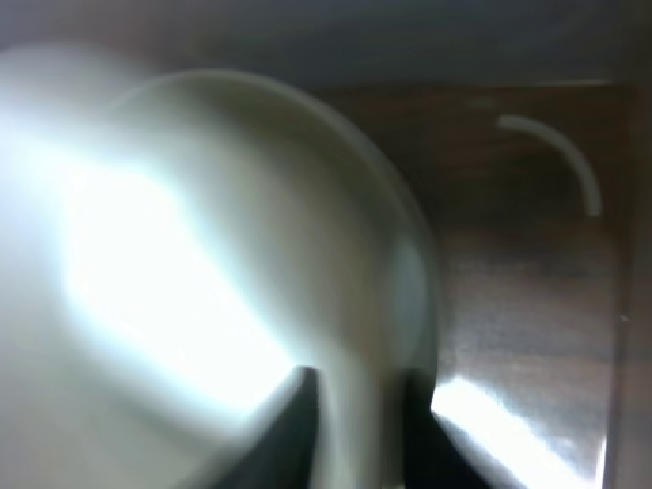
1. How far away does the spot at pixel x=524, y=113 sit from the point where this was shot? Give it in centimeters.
12.2 centimeters
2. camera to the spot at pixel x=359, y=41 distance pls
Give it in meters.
0.139 meters
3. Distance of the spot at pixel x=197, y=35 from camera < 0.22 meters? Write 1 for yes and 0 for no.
1
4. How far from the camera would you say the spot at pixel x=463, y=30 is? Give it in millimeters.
127 millimeters
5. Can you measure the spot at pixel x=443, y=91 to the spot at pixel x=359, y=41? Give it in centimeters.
3.2 centimeters
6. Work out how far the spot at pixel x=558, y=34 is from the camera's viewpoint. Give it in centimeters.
11.7 centimeters
